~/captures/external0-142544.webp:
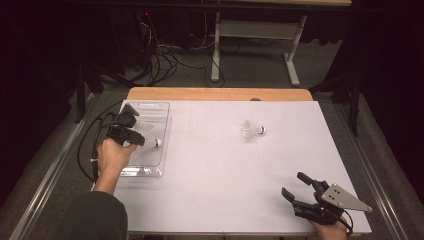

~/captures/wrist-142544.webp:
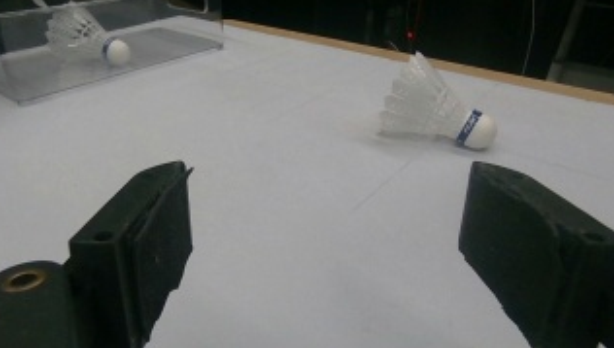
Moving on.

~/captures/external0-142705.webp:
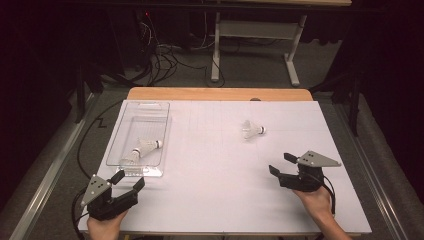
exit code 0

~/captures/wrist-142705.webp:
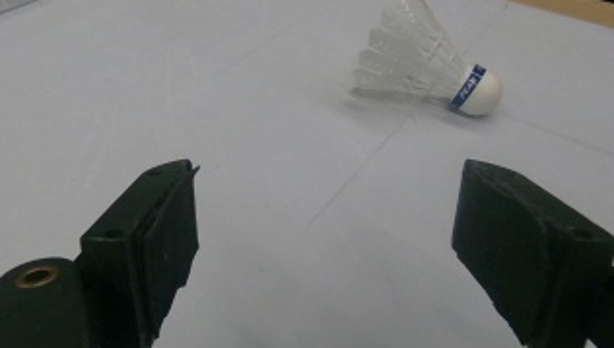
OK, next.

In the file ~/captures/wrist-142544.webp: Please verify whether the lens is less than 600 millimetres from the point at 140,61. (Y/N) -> Y
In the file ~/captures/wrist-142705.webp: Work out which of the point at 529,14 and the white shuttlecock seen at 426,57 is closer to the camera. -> The white shuttlecock seen at 426,57
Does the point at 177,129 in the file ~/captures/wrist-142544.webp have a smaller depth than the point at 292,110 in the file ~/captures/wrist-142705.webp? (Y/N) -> N
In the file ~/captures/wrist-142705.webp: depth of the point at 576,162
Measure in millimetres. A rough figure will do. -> Roughly 223 millimetres
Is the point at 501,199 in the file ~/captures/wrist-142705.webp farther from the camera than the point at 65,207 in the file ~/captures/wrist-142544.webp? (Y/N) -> N
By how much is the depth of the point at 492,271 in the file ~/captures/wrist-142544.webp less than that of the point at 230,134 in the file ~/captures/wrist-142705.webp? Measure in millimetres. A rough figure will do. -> 141 millimetres
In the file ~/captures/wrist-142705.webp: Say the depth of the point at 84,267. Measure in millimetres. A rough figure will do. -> Roughly 68 millimetres
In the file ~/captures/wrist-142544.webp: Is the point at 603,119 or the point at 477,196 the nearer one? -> The point at 477,196
